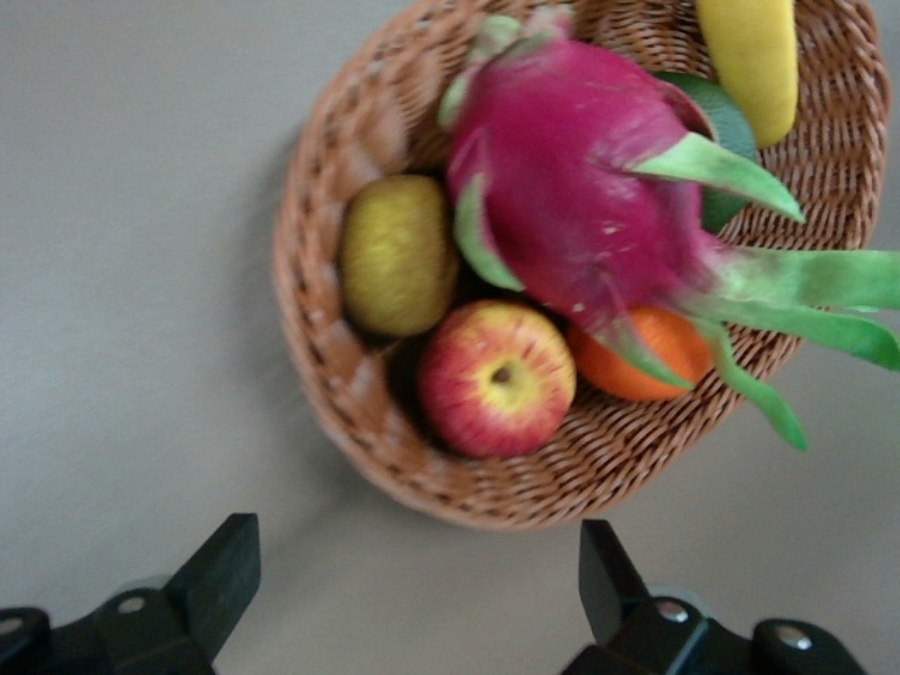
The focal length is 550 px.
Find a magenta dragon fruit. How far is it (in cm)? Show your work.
Location: (582, 162)
Edges: (593, 336), (724, 149)
Apparent span = √((724 - 593)² + (336 - 149)²) = 228 px
Real span ≈ 8.5 cm
Depth = focal length × real span / apparent span = 550 × 8.5 / 228 = 20.5 cm
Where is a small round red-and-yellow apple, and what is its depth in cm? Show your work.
Location: (495, 366)
Edges: (418, 378), (575, 378)
Apparent span = 575 - 418 = 157 px
Real span ≈ 6.8 cm
Depth = focal length × real span / apparent span = 550 × 6.8 / 157 = 23.8 cm
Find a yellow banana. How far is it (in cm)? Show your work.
Location: (748, 34)
Edges: (717, 74), (796, 71)
Apparent span = √((796 - 717)² + (74 - 71)²) = 79 px
Real span ≈ 3.8 cm
Depth = focal length × real span / apparent span = 550 × 3.8 / 79 = 26.5 cm
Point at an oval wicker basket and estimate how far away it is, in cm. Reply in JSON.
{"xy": [370, 130], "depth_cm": 22.3}
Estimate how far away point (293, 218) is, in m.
0.201
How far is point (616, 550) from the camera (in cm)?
12.9
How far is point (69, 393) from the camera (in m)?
0.242
